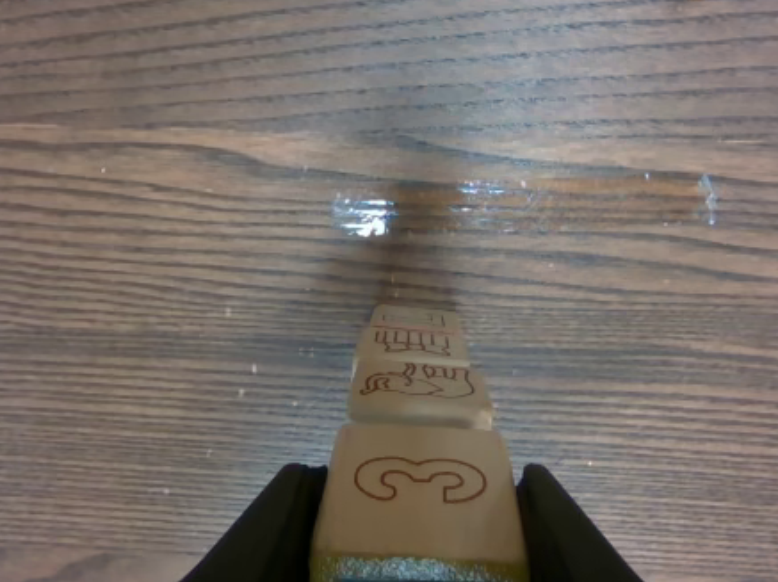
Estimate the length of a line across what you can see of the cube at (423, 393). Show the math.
True size: about 2.9 cm
Edge pixels: (351, 389), (488, 398)
Size in the image = sqrt((488 - 351)^2 + (398 - 389)^2) = 137 px
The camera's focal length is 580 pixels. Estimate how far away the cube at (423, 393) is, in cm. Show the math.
Distance from the camera = focal length * true size / size in the image = 580 * 2.9 / 137 = 12.3 cm
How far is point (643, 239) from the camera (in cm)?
20.0
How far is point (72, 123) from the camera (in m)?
0.198
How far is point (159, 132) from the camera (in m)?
0.198
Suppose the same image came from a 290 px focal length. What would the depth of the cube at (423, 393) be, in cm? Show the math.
Distance from the camera = focal length * true size / size in the image = 290 * 2.9 / 137 = 6.1 cm
